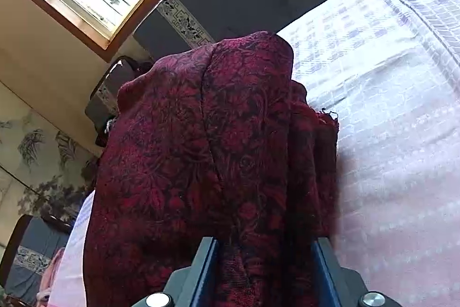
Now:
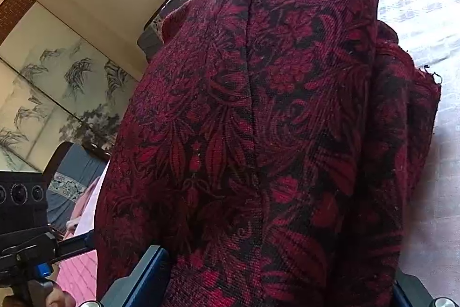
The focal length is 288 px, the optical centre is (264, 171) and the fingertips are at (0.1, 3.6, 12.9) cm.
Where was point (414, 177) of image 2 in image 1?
[326, 190]
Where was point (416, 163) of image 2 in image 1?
[326, 181]
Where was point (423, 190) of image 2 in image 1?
[333, 198]
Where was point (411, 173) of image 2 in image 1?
[323, 189]
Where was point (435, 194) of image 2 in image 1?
[341, 199]
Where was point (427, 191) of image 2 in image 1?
[335, 198]
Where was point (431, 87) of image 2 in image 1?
[331, 124]
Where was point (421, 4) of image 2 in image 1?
[327, 55]
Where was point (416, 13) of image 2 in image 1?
[323, 64]
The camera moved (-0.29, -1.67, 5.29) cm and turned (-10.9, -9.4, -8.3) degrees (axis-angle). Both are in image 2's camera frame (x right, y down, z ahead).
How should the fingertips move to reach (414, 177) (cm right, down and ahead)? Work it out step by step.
Same point in image 1: (326, 190)
Lens distortion: too large to triangulate
Depth by eye ≈ 11.1 cm
Right of the camera ≈ 6.4 cm
Down from the camera ≈ 0.3 cm
Offset = (right, down, depth) − fingertips = (6.4, 0.3, 11.1) − (0.1, 3.6, 12.9) = (6.3, -3.3, -1.8) cm
Would closing now pinch that exact spot? no
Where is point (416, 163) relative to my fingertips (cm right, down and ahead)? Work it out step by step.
Same point in image 1: (326, 181)
Lens distortion: too large to triangulate
Depth by eye ≈ 11.0 cm
Right of the camera ≈ 6.5 cm
Down from the camera ≈ -0.3 cm
Offset = (right, down, depth) − fingertips = (6.5, -0.3, 11.0) − (0.1, 3.6, 12.9) = (6.4, -3.9, -1.9) cm
Would closing now pinch that exact spot? no
